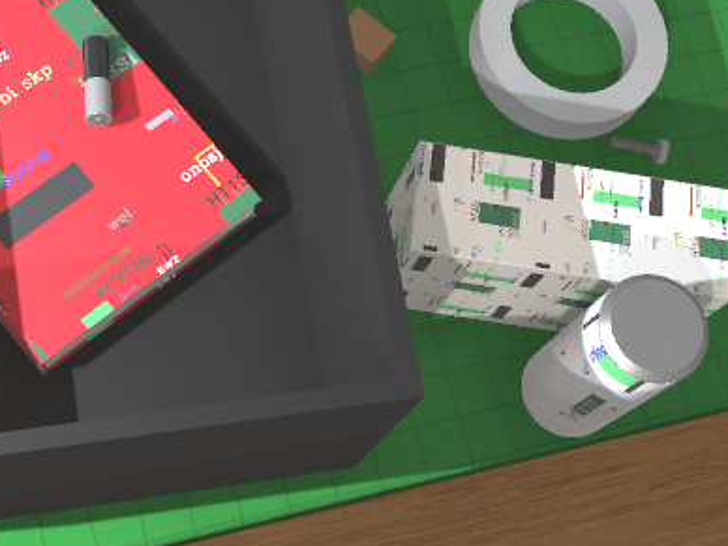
depth of the battery near (96, 81) = 757 millimetres
less depth (the surface at (447, 60) vs the surface at (704, 254)) = the surface at (704, 254)
the surface at (265, 522) camera range = 762 millimetres
d(the surface at (447, 60), the battery near (96, 81)) = 216 millimetres
